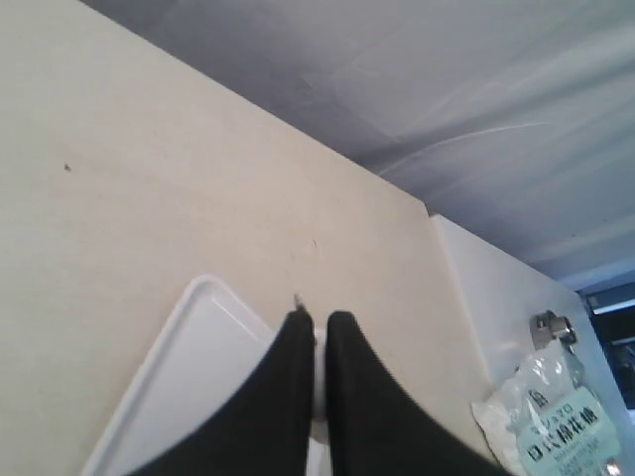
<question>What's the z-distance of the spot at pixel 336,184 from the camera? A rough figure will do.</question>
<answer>~740 mm</answer>
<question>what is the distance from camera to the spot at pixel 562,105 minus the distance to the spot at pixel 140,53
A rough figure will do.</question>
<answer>~415 mm</answer>
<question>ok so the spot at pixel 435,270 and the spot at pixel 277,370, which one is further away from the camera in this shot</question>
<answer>The spot at pixel 435,270</answer>
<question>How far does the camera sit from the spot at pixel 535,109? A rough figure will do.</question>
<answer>~918 mm</answer>
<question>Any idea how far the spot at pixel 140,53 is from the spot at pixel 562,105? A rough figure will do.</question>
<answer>~764 mm</answer>
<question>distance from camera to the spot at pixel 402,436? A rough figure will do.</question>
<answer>~68 mm</answer>
